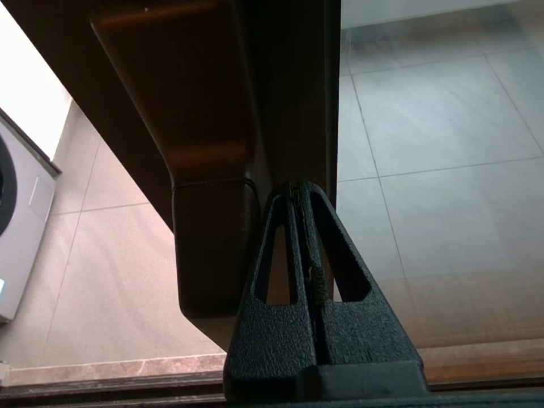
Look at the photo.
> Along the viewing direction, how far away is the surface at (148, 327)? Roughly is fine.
123 cm.
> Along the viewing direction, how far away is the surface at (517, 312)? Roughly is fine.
111 cm.
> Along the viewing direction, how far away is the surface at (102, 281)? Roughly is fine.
135 cm.
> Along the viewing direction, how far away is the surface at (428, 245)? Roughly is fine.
123 cm.
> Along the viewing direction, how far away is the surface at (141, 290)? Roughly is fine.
130 cm.
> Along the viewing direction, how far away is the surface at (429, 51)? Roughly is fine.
175 cm.
